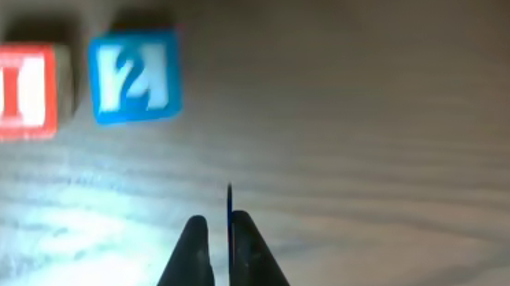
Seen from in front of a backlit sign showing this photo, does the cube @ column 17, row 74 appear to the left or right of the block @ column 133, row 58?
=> left
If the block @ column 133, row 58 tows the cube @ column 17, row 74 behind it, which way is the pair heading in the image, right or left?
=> right
